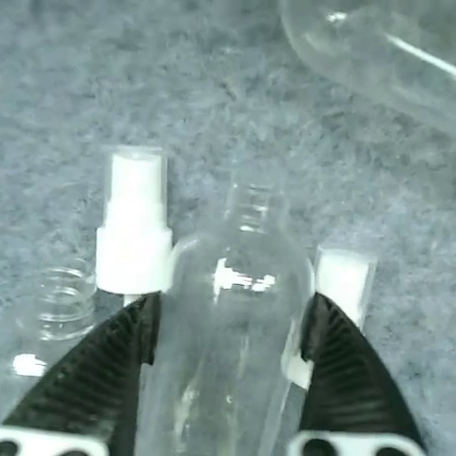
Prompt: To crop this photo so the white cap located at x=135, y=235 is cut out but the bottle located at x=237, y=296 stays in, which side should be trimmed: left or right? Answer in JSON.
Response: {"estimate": "left"}

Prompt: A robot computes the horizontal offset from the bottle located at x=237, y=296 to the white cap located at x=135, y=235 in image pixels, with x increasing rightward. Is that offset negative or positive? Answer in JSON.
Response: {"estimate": "negative"}

